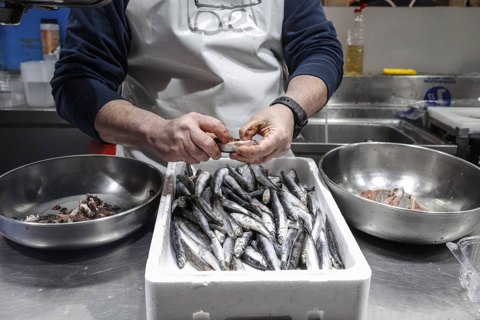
> How wide does the fresh anchovy near 279,217 measure?
2.0 centimeters
